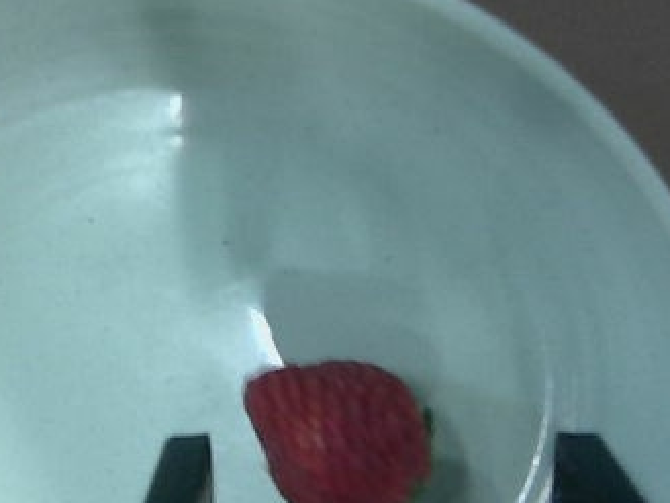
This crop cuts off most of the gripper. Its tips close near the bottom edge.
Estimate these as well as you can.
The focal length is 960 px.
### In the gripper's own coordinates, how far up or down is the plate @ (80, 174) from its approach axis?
up 0.046 metres

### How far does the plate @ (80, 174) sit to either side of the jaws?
left 0.061 metres

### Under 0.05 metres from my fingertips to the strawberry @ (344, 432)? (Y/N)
Y

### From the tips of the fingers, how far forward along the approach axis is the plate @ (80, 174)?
approx. 0.046 metres

